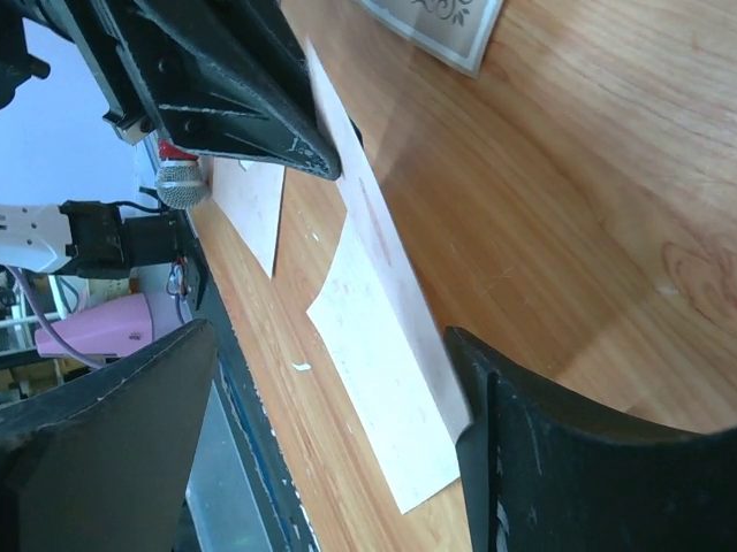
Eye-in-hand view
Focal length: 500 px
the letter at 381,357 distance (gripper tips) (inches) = 5.0
